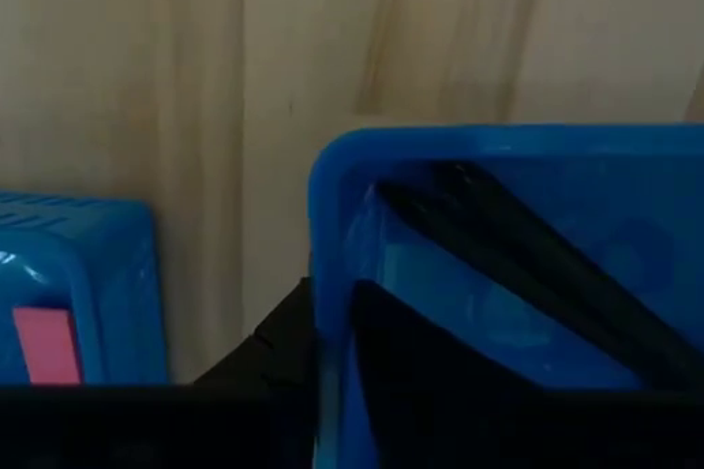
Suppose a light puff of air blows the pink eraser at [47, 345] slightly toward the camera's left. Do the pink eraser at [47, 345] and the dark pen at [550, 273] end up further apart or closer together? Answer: Further apart
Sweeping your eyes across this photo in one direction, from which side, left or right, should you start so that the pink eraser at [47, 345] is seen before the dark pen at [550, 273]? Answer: Left
